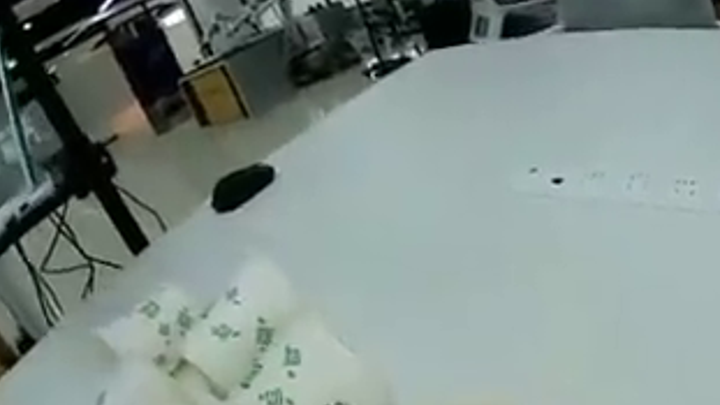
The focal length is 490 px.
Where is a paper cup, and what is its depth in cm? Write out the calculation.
Pixel: (241, 322)
Opposite edges: (204, 376), (283, 276)
Apparent span = sqrt((283 - 204)^2 + (376 - 276)^2) = 127 px
Real span: about 8.5 cm
Distance = focal length * real span / apparent span = 490 * 8.5 / 127 = 32.8 cm
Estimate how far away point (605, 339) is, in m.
0.251
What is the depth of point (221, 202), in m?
0.644
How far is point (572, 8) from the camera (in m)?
1.140
